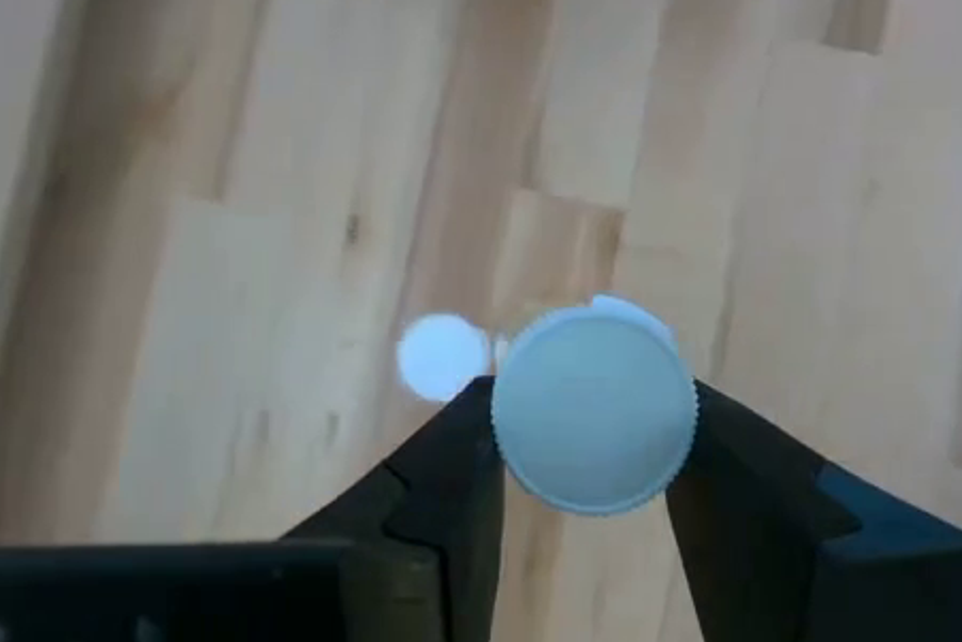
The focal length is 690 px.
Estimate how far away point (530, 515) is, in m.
0.263
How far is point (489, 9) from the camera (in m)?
0.275
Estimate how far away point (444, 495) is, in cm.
6.8
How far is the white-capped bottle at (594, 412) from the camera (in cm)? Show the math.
Physical span ≈ 2.8 cm
Edges: (548, 313), (639, 506)
Span in the image = √((639 − 548)² + (506 − 313)²) = 213 px
Depth = focal length × physical span ÷ span in the image = 690 × 2.8 ÷ 213 = 9.1 cm
